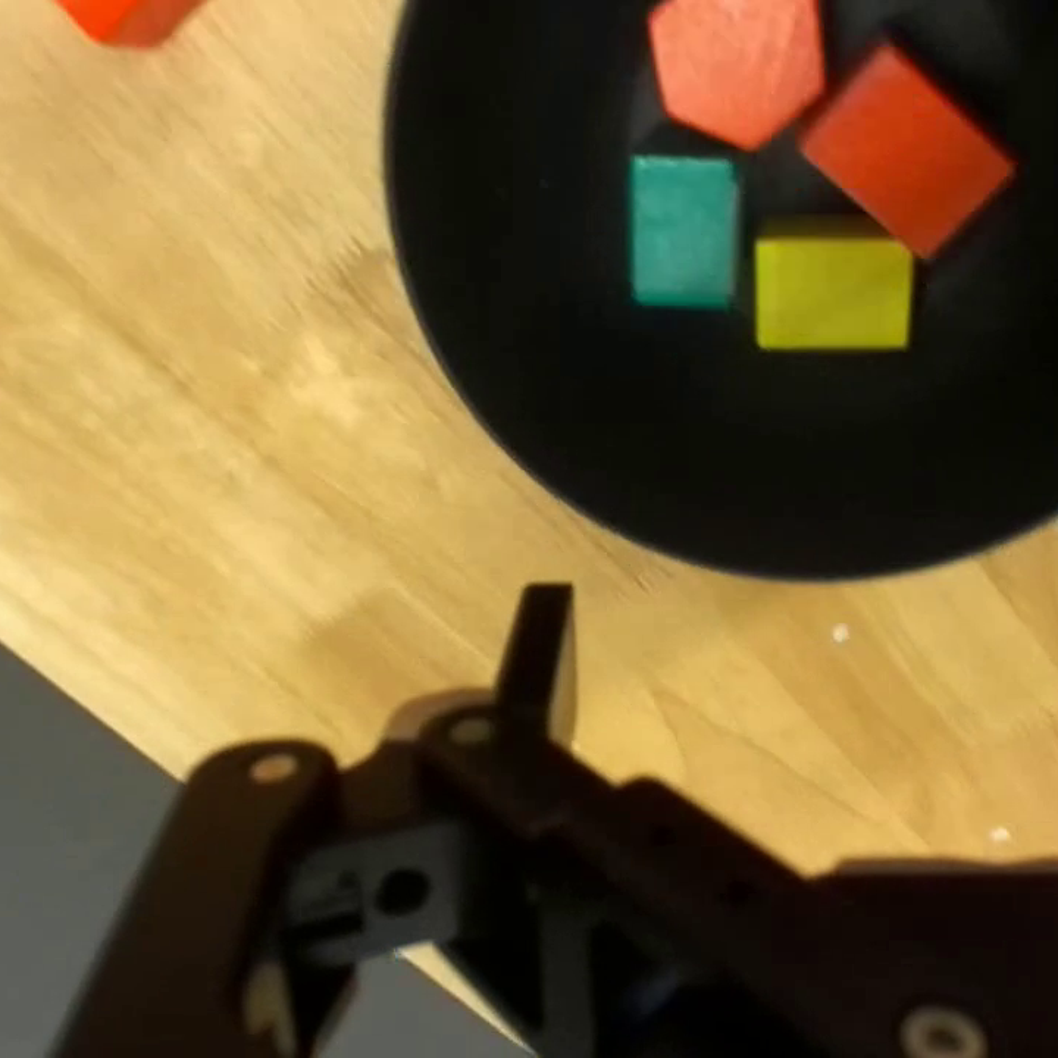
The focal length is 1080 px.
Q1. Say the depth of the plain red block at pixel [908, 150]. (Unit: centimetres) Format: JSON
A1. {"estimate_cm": 22.1}

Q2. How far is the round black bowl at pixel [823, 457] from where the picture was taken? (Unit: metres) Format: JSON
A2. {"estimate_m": 0.277}

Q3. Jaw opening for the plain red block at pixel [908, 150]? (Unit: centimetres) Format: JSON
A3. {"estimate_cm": 3.8}

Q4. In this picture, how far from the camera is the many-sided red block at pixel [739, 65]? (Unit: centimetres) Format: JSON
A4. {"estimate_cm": 22.6}

